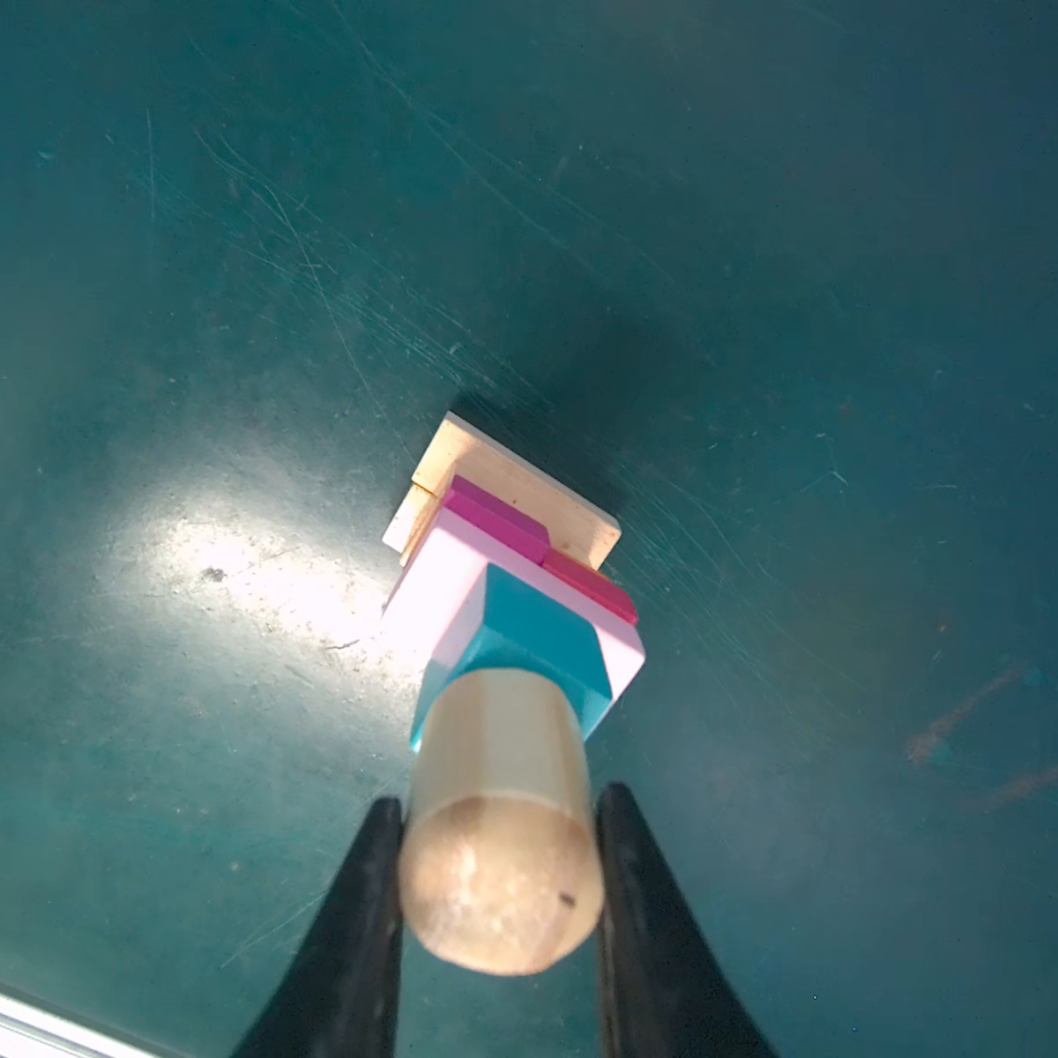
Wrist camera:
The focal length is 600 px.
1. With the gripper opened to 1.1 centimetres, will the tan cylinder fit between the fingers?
nope
